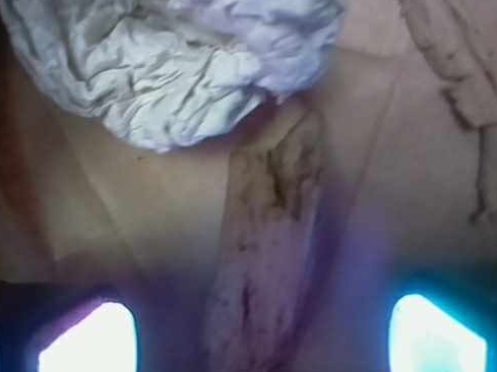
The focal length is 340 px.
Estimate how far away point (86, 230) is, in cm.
8.9
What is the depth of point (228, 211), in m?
0.08
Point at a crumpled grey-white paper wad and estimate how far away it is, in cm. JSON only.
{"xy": [161, 29], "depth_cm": 5.6}
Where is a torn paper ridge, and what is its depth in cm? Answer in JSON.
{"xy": [487, 142], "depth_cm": 6.9}
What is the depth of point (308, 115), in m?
0.07
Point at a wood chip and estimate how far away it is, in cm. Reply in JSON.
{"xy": [269, 254], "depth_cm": 7.0}
